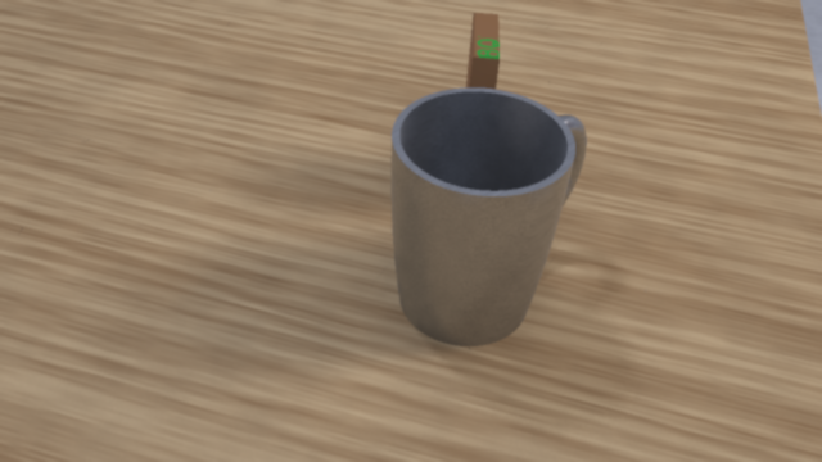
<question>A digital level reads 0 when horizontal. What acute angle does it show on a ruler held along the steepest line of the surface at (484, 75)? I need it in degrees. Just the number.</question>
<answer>90</answer>
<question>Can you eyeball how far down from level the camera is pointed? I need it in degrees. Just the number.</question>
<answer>43</answer>
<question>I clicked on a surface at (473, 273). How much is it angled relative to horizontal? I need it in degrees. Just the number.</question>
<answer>87</answer>
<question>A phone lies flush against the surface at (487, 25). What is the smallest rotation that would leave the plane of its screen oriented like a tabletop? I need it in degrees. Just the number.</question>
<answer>0</answer>
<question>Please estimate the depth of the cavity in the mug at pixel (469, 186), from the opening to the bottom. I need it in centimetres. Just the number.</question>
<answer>9.7</answer>
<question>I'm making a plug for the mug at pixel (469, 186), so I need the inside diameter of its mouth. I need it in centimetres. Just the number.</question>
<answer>7.1</answer>
